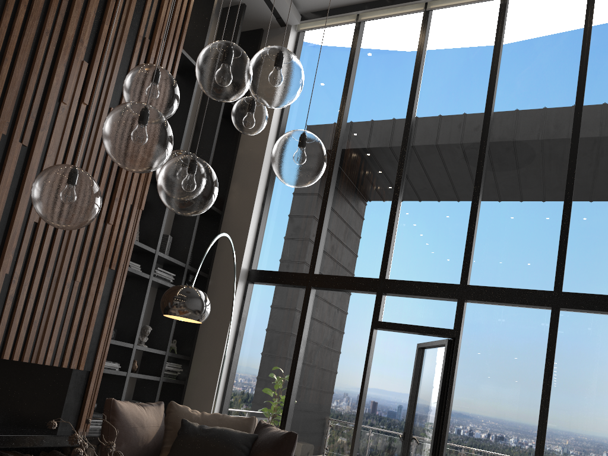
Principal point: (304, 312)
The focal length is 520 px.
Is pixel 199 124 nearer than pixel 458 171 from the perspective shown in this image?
No

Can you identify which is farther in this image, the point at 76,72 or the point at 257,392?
the point at 257,392

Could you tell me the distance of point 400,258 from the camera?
5.68m

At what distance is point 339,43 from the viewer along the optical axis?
666 cm

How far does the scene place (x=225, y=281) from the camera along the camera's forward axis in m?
6.29

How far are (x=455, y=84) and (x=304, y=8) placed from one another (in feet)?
7.54

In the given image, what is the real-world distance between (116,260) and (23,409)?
151 centimetres

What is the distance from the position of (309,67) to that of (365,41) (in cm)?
78

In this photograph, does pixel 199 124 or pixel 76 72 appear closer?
pixel 76 72

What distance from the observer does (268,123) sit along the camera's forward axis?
653 centimetres

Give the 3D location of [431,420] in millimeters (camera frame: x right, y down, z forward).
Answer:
(1313, 1109, 5335)

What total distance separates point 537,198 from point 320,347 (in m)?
2.72

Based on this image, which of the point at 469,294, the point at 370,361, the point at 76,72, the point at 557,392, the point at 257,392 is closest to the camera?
the point at 76,72

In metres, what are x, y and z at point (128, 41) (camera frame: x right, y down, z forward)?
(-1.60, -2.47, 4.75)

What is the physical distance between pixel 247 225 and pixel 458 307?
2.69 m

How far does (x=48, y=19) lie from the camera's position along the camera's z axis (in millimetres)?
4004

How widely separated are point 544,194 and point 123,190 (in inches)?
161

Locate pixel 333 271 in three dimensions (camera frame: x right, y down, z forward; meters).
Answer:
(0.35, -0.48, 5.99)

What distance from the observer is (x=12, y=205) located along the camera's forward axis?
12.9ft

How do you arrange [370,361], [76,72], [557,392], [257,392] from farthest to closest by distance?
[257,392] → [370,361] → [557,392] → [76,72]

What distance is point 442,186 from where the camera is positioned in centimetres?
565

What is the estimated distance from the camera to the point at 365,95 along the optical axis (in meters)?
6.32

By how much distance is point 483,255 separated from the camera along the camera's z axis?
5305mm
